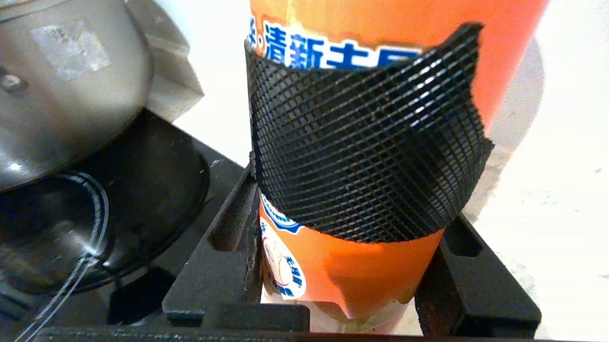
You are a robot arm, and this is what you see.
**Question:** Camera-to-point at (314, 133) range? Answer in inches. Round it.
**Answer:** 3 inches

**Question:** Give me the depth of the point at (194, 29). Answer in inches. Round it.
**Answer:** 13 inches

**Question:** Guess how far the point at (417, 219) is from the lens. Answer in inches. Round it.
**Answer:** 3 inches

